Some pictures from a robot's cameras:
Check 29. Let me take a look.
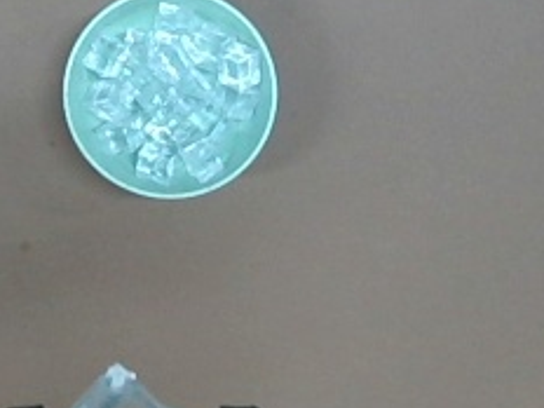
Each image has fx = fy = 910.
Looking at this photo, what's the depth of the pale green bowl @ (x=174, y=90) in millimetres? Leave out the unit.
588
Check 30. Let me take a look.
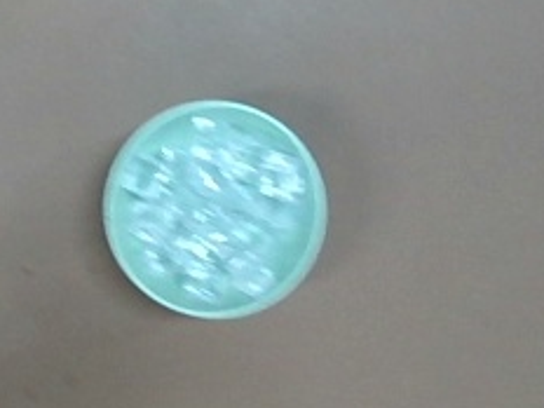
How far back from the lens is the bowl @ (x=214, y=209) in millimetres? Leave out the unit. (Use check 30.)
578
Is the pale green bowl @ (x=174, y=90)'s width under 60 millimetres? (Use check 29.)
no
